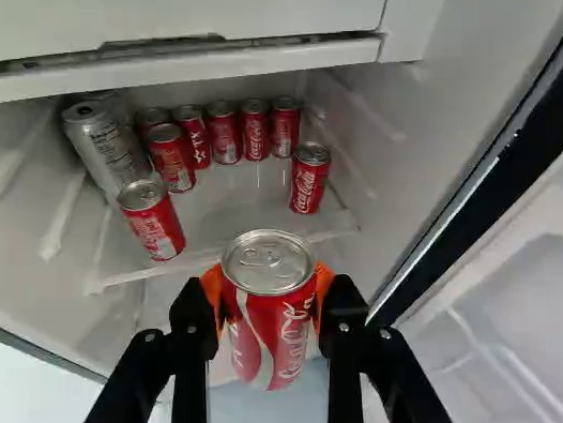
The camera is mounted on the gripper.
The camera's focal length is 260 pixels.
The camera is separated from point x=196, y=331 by 11.7 centimetres.
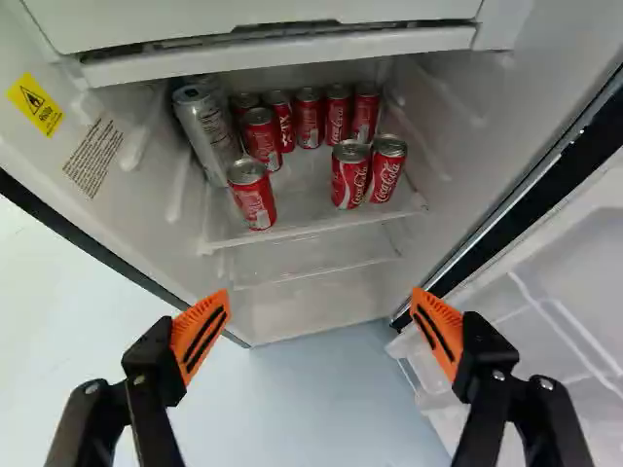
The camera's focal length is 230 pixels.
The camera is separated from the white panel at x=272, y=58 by 19.8 centimetres.
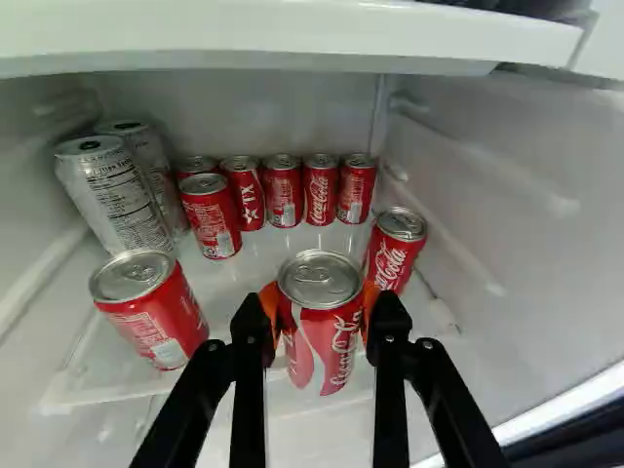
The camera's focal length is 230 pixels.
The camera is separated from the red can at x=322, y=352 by 12.6 centimetres.
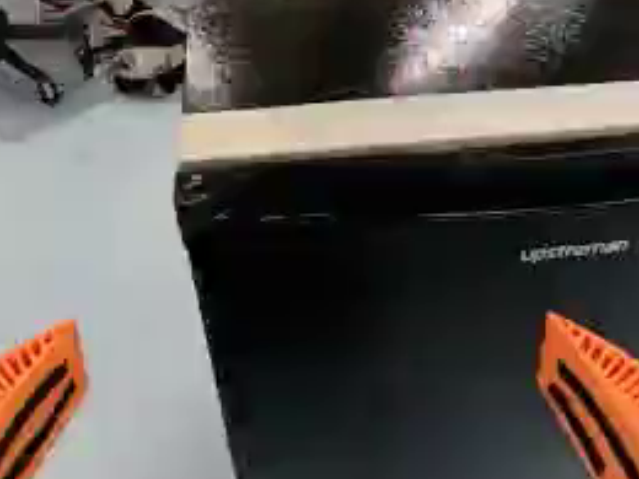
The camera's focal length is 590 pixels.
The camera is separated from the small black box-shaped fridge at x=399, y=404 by 46.4 centimetres.
